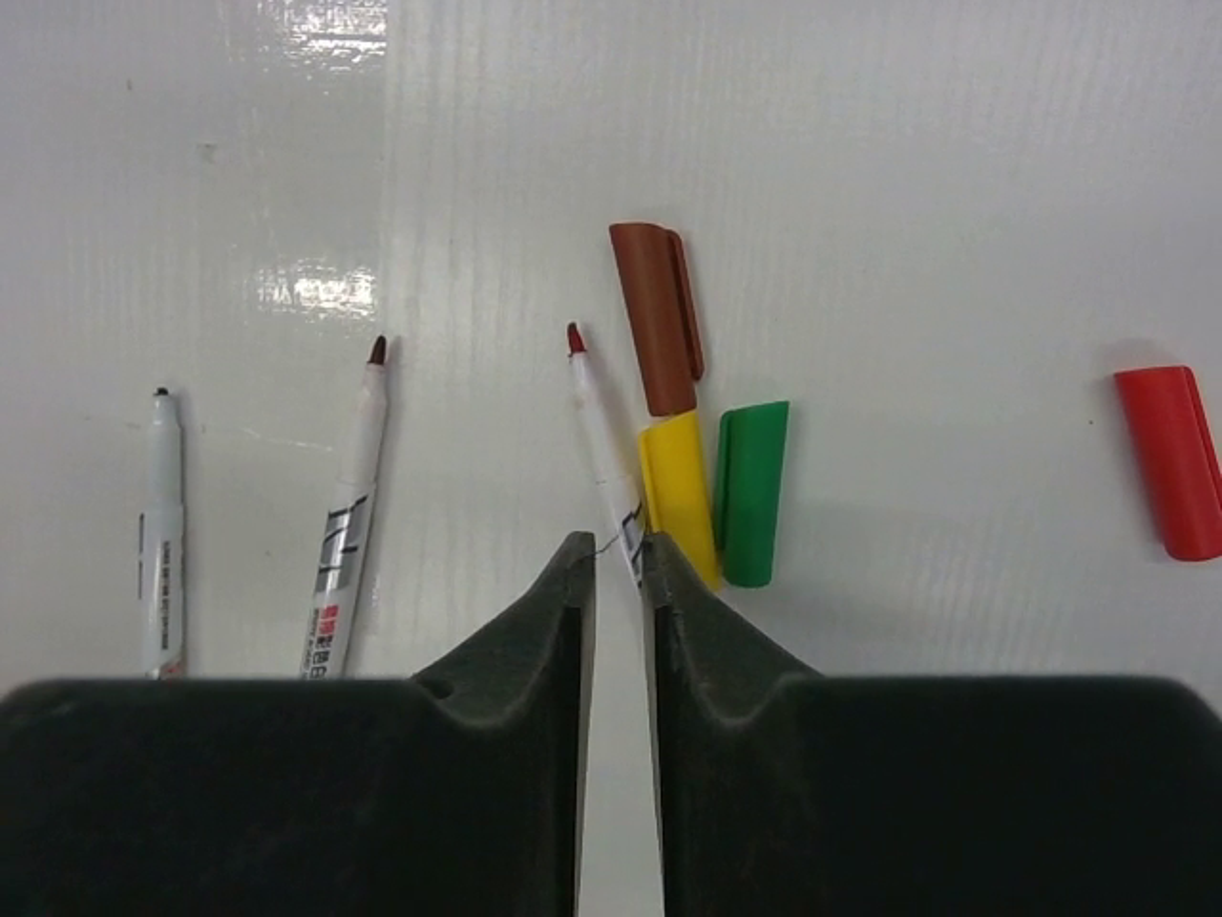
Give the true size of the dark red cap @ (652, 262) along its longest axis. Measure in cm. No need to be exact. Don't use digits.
Four centimetres
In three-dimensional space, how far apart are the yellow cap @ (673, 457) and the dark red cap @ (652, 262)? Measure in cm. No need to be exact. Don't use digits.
Four centimetres
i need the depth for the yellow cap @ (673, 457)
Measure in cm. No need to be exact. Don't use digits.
Sixteen centimetres
